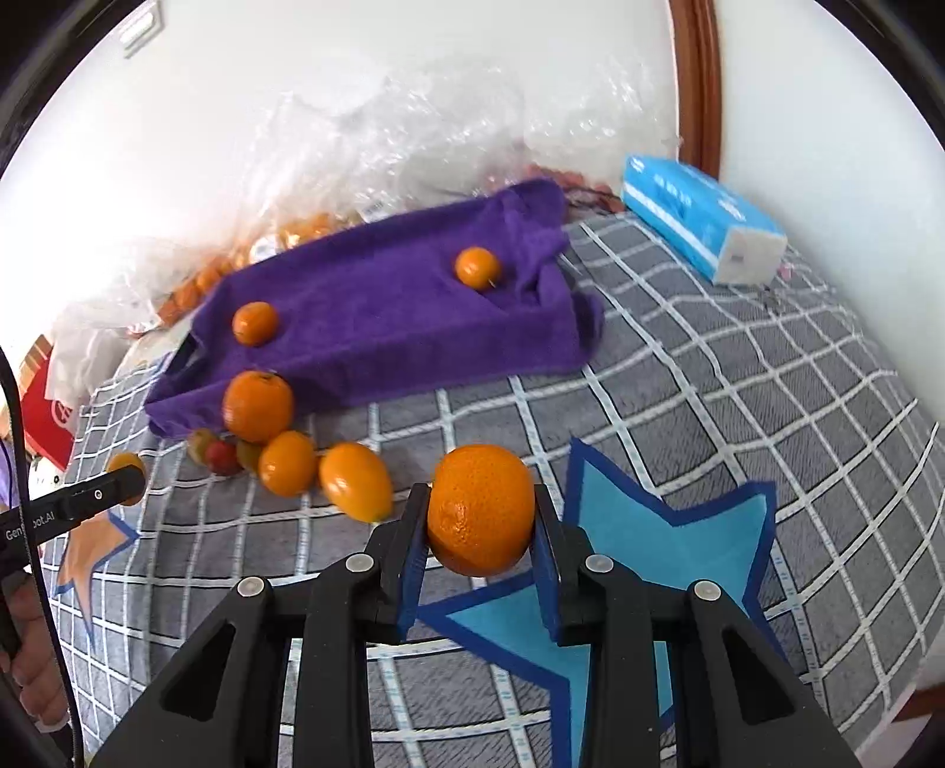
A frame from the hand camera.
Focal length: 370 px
the blue tissue pack at column 703, row 224 depth value:
21.5 centimeters
the light blue star at column 668, row 548 depth value:
12.9 centimeters
the dimpled tangerine at column 481, row 509 depth value:
9.5 centimeters
width (the dimpled tangerine at column 481, row 509):
3.1 centimeters
